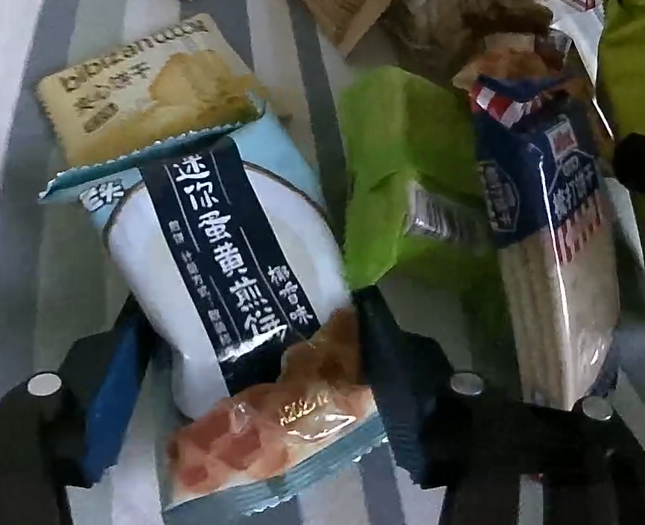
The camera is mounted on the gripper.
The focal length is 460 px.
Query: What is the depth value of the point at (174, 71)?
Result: 13.6 cm from the camera.
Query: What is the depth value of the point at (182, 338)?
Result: 9.6 cm from the camera.
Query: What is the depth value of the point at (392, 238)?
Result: 11.7 cm from the camera.
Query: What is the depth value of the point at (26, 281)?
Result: 11.4 cm from the camera.
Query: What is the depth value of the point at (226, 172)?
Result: 10.3 cm from the camera.
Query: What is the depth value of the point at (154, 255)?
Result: 9.5 cm from the camera.
